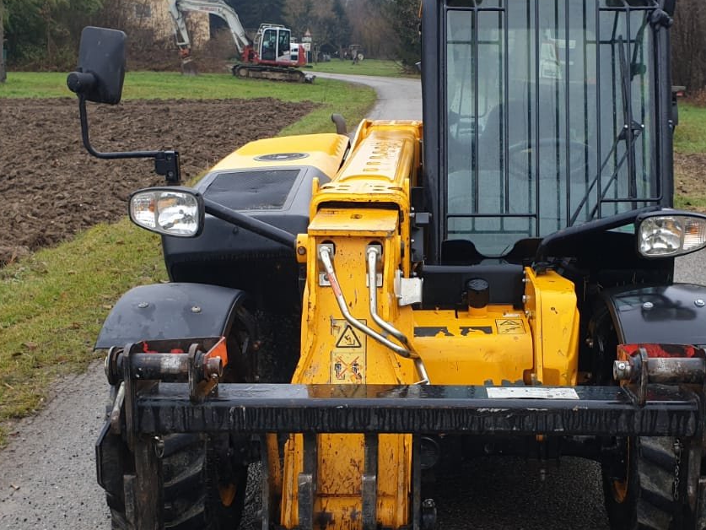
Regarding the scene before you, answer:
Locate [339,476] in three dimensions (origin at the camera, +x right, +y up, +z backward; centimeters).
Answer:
(-4, -66, -312)

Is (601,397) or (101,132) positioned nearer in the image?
(601,397)

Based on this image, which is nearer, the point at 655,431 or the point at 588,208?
the point at 655,431

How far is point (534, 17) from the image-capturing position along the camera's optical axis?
4863mm

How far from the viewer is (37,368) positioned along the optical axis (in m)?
6.89

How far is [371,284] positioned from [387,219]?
27 cm

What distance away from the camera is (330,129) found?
20.3 meters

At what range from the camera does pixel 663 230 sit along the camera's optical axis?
377 cm

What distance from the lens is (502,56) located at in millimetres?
4824

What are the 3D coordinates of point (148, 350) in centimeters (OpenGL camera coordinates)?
(-63, -27, -319)

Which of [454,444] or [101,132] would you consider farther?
[101,132]

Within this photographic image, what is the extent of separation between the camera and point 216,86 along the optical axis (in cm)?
3881

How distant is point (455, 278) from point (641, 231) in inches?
29.0

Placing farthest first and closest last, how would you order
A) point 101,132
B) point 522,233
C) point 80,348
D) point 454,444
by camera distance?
point 101,132 > point 80,348 > point 522,233 > point 454,444

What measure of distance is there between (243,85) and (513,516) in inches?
1435

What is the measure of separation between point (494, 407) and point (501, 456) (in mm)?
996

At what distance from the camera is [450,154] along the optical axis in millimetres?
4721

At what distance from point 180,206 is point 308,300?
683mm

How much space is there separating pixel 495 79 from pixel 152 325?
6.61 feet

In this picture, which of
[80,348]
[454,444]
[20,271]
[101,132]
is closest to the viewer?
[454,444]

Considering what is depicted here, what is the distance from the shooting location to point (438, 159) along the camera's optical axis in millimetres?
4672

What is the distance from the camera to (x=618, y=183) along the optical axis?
462 cm

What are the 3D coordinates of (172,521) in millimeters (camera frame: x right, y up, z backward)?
(-643, -917, -3624)
